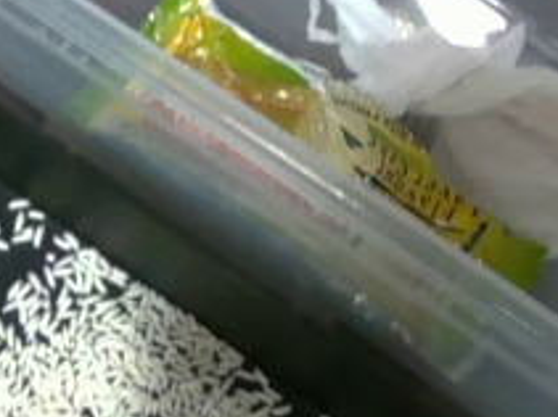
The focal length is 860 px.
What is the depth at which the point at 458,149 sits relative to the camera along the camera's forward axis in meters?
0.246

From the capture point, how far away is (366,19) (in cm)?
26.3

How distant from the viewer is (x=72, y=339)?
0.240 m

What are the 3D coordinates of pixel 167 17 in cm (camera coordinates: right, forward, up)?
(-3.3, 25.5, 5.5)

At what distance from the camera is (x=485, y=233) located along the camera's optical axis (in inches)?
9.32

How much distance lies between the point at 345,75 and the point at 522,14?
7.0 cm

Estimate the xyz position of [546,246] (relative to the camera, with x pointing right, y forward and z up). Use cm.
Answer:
(7.1, 23.7, -1.1)

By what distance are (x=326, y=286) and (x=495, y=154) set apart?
2.29 inches

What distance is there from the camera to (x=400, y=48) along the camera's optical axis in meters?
0.255

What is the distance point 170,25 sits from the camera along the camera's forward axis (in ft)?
0.837

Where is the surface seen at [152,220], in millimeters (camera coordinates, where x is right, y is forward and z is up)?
(-37, 246, -4)

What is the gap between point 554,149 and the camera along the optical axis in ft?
0.784

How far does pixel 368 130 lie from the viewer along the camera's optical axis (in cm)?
25.1

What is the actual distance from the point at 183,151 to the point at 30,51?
0.151ft

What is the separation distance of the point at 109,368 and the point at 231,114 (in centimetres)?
10.4

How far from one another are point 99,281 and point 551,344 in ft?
0.435

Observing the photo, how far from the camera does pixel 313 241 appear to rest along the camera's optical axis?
0.222m

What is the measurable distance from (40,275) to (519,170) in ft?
0.449
